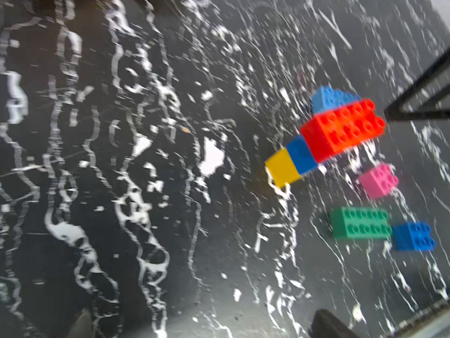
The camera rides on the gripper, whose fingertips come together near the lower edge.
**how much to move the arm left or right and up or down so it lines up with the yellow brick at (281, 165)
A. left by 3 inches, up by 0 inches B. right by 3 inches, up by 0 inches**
B

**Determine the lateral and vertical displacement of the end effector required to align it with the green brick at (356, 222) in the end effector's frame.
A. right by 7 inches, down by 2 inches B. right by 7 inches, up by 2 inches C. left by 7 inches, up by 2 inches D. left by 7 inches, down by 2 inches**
A

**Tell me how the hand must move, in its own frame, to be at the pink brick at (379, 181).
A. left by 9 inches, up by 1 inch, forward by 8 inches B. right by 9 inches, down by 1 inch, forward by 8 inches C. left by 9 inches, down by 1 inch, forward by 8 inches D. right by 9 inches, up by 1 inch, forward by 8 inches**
B

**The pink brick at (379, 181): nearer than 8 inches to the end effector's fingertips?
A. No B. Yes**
A

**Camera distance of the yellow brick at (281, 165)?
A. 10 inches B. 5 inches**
A

